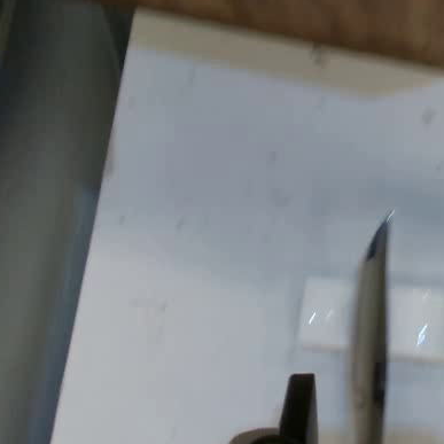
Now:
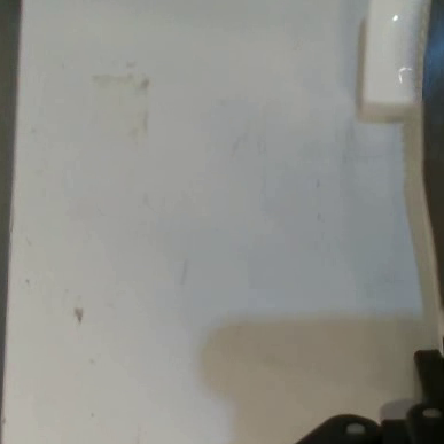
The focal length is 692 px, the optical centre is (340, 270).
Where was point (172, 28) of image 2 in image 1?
[187, 274]
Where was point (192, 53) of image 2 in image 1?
[197, 291]
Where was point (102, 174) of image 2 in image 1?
[129, 363]
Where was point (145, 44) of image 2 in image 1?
[168, 282]
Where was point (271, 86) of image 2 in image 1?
[245, 318]
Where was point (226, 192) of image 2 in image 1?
[208, 383]
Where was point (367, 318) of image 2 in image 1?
out of view
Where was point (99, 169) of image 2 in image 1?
[127, 359]
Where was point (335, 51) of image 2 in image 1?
[288, 301]
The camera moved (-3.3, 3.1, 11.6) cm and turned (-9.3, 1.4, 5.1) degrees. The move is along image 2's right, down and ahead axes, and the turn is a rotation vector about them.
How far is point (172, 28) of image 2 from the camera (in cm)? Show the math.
Match in image 1: (187, 274)
Lens distortion: small
Without the rotation = (187, 274) rotated by (9.3, -1.4, -5.1) degrees = (163, 175)
Shift in y = 175 - 28 = 147 px
Pixels from centre = 175 - 270 = -95 px
Depth = (focal length * move down - pixels from centre * move ahead) / shift = (692 * 3.1 - (-95) * 11.6) / 147 = (2145.2 - (-1102)) / 147 = 3247.2 / 147 = 22.1 cm
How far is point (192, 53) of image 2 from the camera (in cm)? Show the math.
Match in image 1: (197, 291)
Lens distortion: small
Without the rotation = (197, 291) rotated by (9.3, -1.4, -5.1) degrees = (176, 192)
Shift in y = 192 - 53 = 139 px
Pixels from centre = 192 - 270 = -78 px
Depth = (focal length * move down - pixels from centre * move ahead) / shift = (692 * 3.1 - (-78) * 11.6) / 139 = (2145.2 - (-904.8)) / 139 = 3050 / 139 = 21.9 cm
